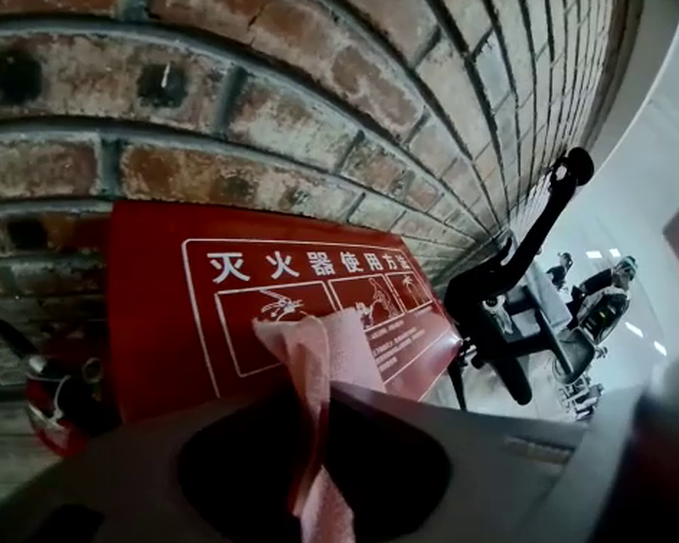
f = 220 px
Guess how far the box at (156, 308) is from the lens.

8.0 centimetres

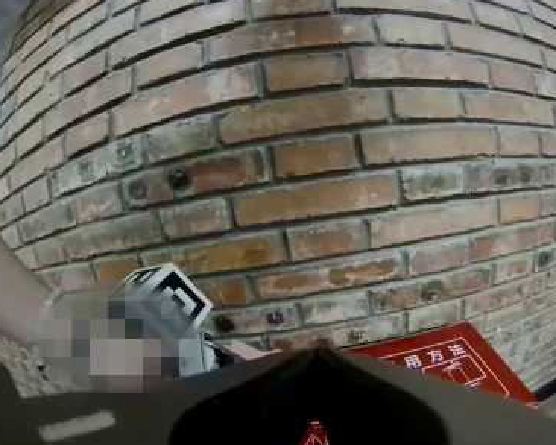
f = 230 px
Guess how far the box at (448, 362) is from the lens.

24.3 centimetres

